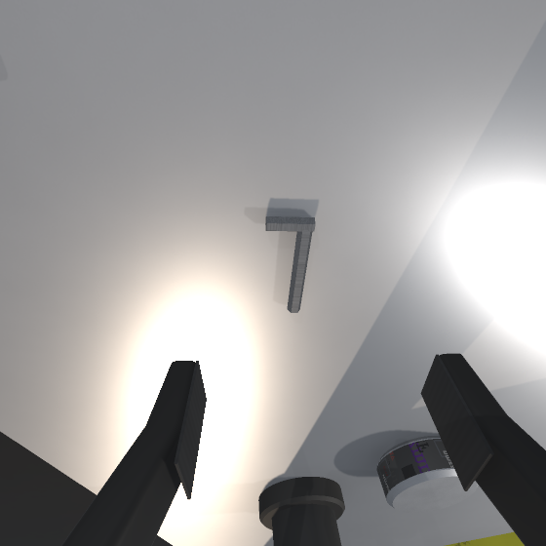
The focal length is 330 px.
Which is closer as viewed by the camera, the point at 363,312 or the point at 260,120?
the point at 260,120

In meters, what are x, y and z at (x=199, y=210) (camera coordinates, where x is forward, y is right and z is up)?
(0.157, -0.035, 0.030)

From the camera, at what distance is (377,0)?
0.12m

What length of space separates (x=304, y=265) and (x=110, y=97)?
4.38 inches

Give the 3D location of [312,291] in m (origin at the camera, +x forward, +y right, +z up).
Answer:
(0.193, 0.023, -0.010)

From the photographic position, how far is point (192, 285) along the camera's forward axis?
0.599ft

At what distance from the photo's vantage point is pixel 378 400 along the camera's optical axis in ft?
0.87

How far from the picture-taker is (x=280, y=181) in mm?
153

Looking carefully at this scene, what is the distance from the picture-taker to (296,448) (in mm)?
299

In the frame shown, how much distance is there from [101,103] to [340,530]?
20.97 inches

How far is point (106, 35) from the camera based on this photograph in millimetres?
116

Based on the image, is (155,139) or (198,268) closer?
(155,139)

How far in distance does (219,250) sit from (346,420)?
0.640ft

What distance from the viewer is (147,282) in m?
0.18

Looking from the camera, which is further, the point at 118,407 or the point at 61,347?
the point at 118,407

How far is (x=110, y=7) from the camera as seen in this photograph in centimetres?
11.2

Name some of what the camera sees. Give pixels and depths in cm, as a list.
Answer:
- can [420, 477]: 28.1 cm
- hex key [299, 253]: 16.8 cm

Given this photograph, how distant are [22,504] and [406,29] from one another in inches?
93.20
